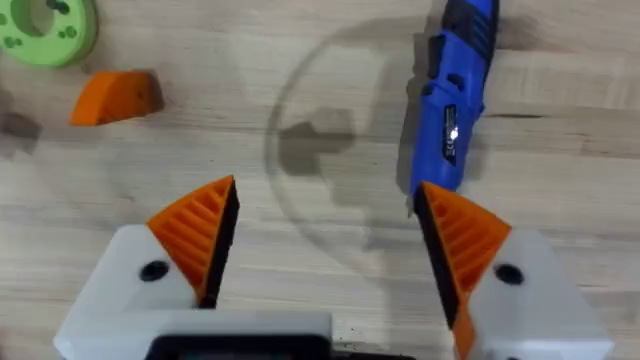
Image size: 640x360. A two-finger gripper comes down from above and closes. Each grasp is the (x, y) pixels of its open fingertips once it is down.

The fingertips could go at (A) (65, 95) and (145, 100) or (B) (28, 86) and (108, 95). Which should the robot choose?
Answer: A

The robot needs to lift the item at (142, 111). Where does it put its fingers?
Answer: [[101, 69], [107, 130]]

